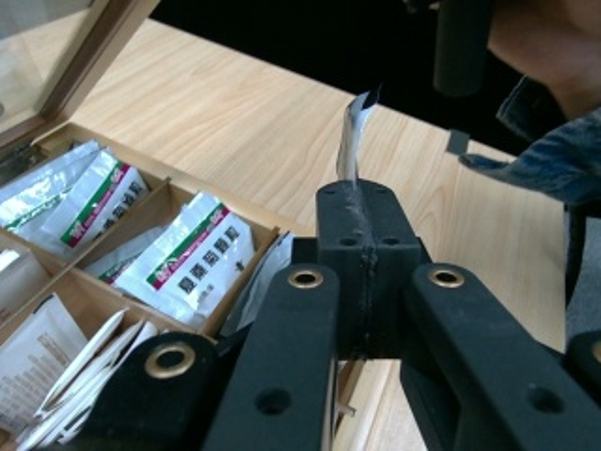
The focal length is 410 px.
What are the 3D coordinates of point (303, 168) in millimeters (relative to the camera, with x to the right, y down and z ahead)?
(3, -52, 373)

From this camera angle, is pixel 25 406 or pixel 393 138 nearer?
pixel 25 406

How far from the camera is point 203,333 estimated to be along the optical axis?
0.176 meters

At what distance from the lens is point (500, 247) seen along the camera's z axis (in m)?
0.338

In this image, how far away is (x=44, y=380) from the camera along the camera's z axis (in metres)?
0.190

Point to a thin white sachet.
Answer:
(355, 132)

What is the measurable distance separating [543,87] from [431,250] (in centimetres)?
14.5

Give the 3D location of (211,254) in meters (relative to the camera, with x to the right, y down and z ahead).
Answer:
(-0.045, 0.015, 0.209)

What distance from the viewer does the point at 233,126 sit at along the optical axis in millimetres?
400

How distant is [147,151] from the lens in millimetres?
360

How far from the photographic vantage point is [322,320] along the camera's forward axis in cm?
6.4

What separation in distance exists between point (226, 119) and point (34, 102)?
20.2cm

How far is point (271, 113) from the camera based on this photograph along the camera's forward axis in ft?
1.388

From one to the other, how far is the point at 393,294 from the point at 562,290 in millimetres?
304

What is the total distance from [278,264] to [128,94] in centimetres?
30.0

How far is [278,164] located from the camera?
371 mm

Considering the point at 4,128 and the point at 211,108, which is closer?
the point at 4,128

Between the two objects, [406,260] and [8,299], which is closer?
[406,260]
